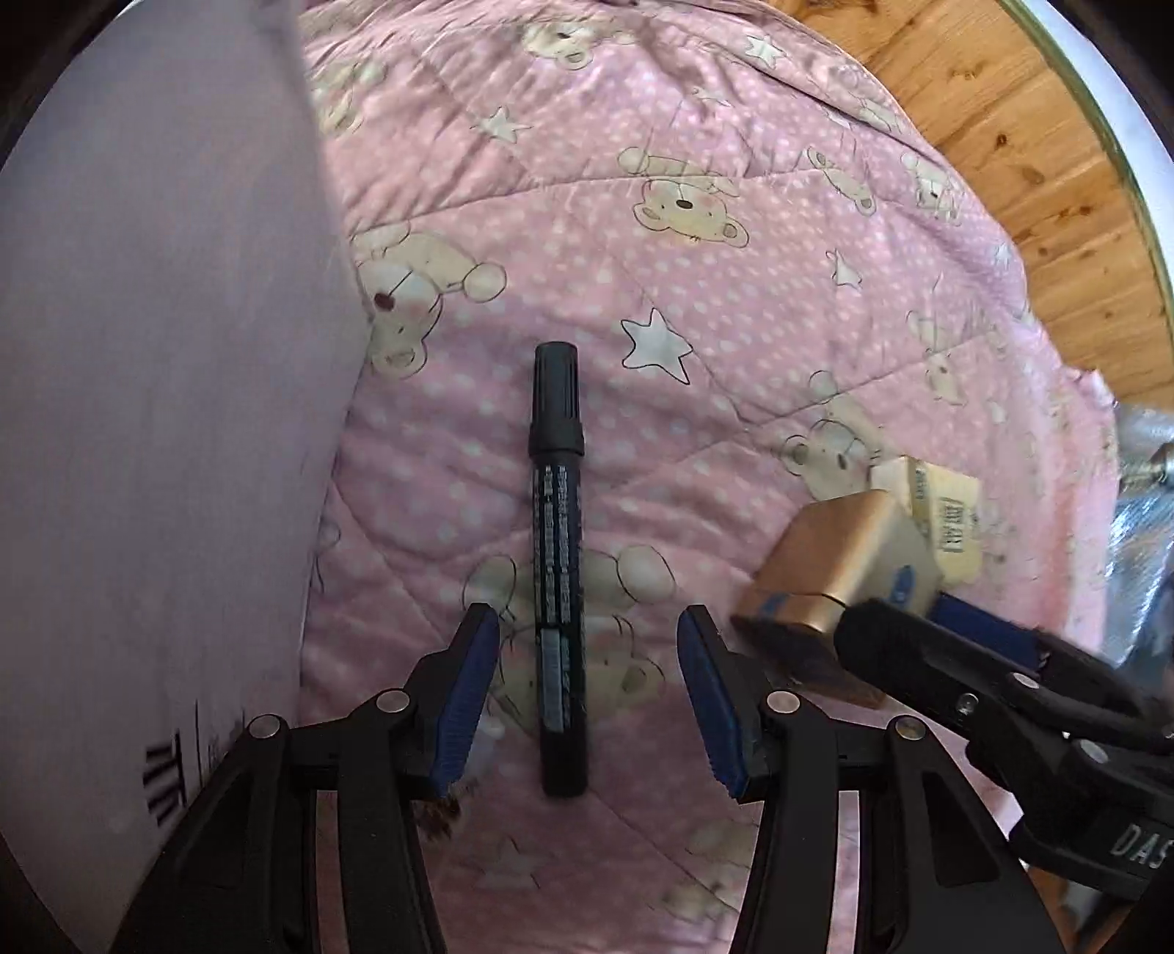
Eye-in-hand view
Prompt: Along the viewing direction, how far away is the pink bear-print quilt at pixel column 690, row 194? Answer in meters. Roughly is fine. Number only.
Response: 0.16

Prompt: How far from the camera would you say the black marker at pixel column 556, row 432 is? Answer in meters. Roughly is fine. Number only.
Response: 0.12

